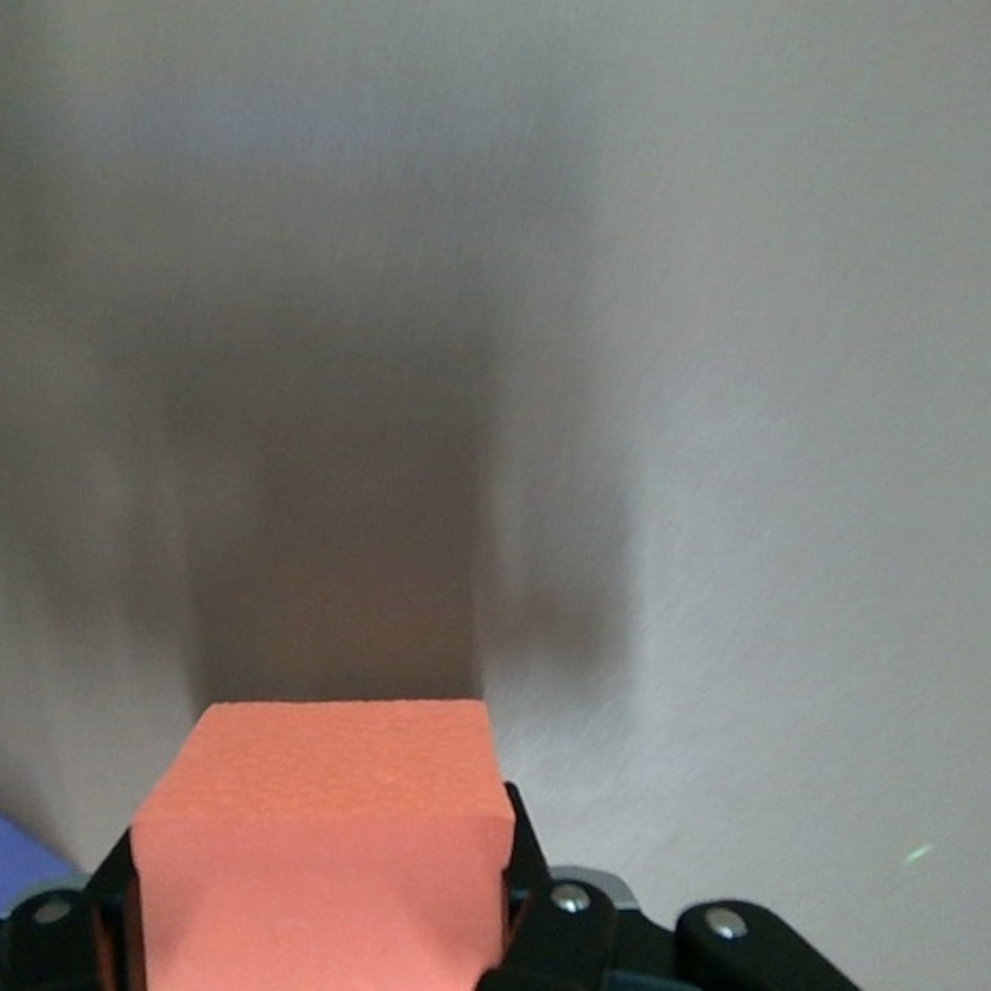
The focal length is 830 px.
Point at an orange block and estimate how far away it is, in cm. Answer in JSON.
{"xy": [322, 857], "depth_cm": 12.5}
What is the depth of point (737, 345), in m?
0.176
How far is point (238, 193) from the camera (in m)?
0.182
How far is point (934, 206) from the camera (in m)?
0.170
